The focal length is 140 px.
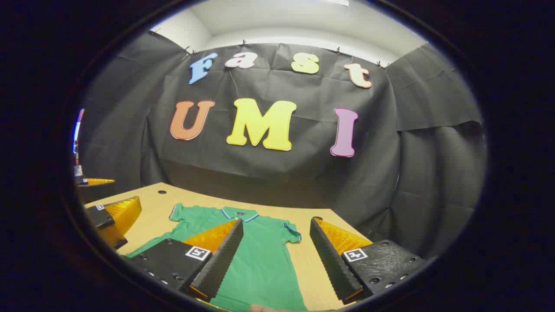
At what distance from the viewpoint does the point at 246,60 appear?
74.5 cm

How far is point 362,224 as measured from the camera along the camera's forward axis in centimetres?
67.9

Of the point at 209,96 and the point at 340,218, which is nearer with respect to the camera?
the point at 340,218

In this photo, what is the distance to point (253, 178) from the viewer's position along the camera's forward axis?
2.339ft

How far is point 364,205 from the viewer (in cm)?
69.3

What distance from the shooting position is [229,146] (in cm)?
71.3

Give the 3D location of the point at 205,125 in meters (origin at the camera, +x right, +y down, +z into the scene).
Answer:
(-0.431, -0.231, 0.709)

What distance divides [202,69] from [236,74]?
1.099 feet

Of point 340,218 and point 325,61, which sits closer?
point 340,218

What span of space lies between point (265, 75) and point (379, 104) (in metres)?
0.811

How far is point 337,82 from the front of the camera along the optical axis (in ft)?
2.431

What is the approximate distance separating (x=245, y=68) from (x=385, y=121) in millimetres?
1033

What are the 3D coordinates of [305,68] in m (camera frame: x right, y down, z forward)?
(0.184, -0.718, 0.748)

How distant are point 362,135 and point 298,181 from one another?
0.488 metres

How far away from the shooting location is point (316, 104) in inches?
28.72

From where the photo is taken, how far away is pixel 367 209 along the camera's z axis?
0.685 m

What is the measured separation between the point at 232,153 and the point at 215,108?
1.131 feet

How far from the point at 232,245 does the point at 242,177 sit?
2.063 ft

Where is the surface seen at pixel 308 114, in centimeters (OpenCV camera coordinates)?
(16.1, -29.0, 72.3)

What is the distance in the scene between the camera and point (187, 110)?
70.1 cm
